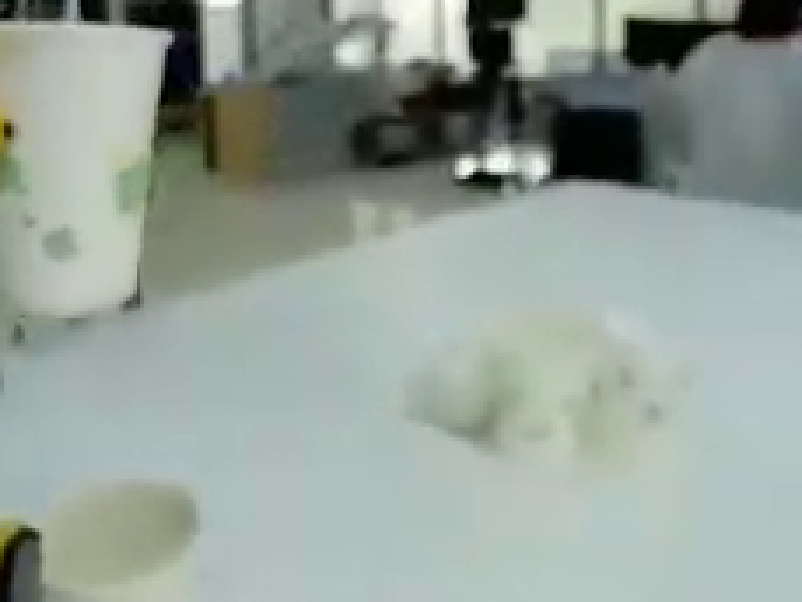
Which horizontal direction must the crumpled white wad itself travel to be centred in the picture?
left
Is the crumpled white wad thinner than 2 inches across?
no
